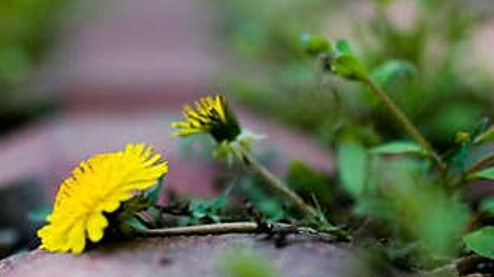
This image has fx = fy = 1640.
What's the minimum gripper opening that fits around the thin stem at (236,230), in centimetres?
Approx. 0.3 centimetres.
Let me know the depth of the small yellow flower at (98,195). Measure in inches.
Approx. 15.7 inches.
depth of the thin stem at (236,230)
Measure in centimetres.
Approx. 41.6 centimetres.
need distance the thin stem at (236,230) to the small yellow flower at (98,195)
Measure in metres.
Approx. 0.040 metres.
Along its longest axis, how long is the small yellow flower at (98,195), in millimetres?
Approx. 36 millimetres.
